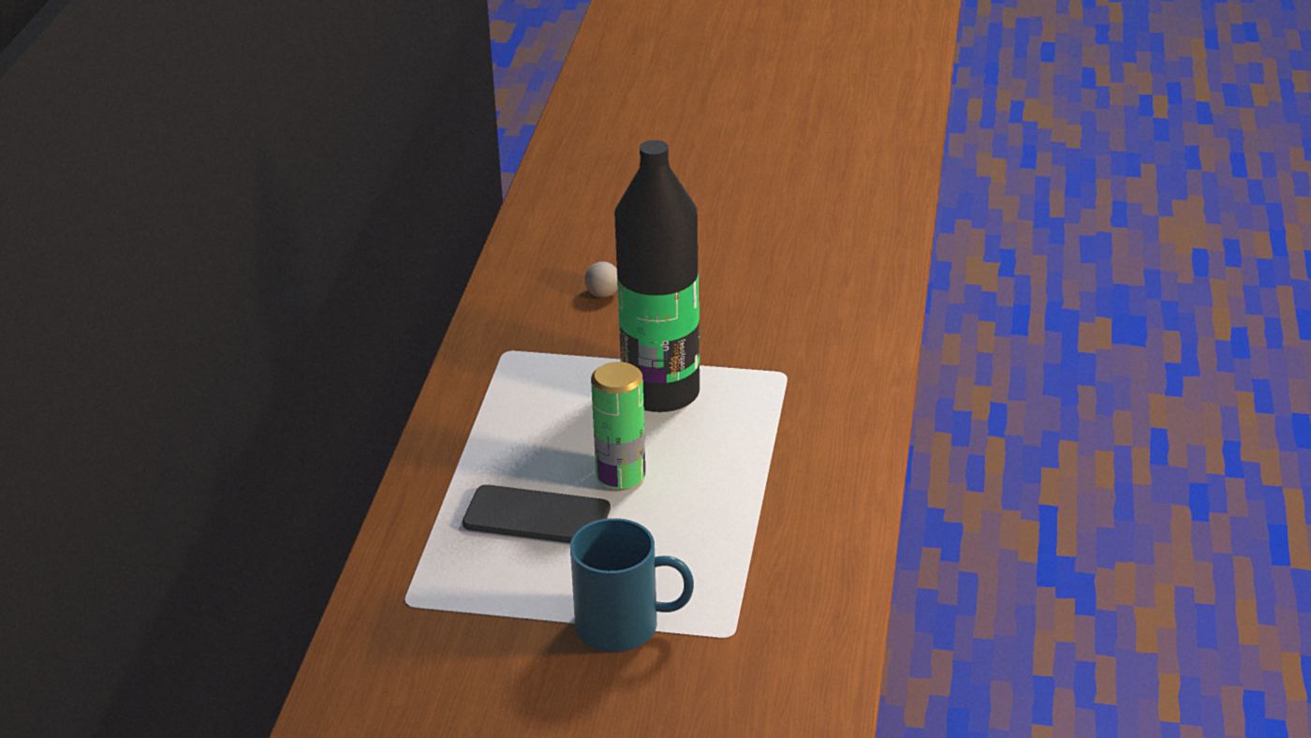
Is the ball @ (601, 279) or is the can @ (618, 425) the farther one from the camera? the ball
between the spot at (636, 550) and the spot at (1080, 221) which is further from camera the spot at (1080, 221)
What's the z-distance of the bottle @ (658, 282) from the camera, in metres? approximately 2.24 m
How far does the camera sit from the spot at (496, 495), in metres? approximately 2.21 m
